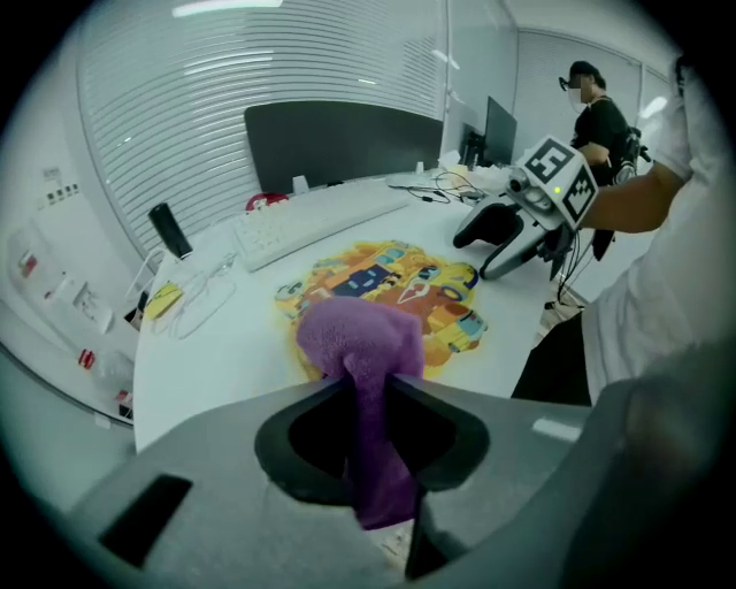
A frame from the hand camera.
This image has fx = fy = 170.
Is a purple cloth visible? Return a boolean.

true

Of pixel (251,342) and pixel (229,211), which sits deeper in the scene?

pixel (229,211)

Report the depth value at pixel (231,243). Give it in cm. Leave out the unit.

27.6

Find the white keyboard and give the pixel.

(303,224)

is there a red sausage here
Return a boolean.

false

